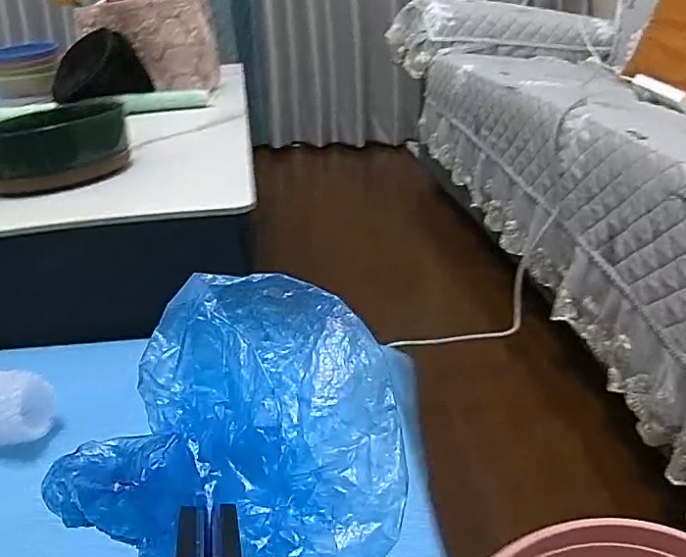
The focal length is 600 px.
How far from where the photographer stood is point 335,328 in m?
0.170

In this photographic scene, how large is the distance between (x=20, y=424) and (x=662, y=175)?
0.752 m

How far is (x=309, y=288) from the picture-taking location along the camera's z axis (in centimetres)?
18.2

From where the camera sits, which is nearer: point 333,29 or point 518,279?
point 518,279

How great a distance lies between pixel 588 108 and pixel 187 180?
74.0 cm

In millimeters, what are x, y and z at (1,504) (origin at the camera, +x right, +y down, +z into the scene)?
(-187, 123, 277)

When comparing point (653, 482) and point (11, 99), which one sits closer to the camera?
point (653, 482)

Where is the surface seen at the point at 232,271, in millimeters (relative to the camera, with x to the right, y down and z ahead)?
(-79, -6, 432)

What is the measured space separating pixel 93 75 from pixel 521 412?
0.789 metres

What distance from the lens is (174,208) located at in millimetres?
416

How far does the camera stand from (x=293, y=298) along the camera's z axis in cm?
17.5

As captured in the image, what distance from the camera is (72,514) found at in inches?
5.29

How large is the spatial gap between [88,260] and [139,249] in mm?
39

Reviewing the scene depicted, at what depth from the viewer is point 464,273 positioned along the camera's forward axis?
1327 mm

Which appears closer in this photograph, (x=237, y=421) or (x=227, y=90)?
(x=237, y=421)

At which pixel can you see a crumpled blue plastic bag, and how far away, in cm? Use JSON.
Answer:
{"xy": [275, 415], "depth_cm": 14.4}

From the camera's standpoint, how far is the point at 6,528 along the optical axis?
0.262 m

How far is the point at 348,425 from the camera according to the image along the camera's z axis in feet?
0.496
